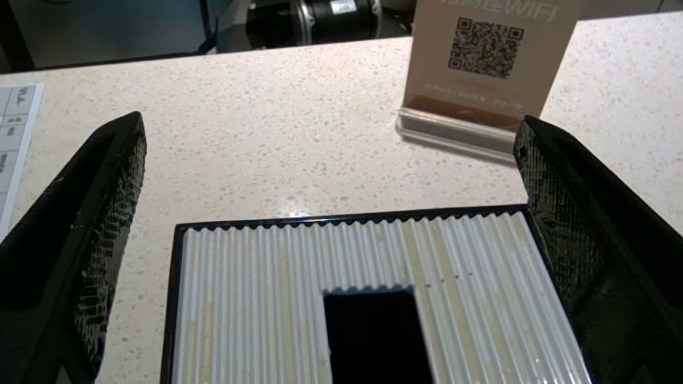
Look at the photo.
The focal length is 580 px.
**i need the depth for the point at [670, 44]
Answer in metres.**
0.549 m

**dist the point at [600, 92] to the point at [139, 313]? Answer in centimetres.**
40.6 cm

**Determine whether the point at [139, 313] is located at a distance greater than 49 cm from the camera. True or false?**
false

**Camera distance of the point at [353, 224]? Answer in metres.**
0.227 m

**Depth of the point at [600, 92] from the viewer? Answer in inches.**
19.8 in

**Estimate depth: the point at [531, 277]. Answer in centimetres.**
22.6 cm

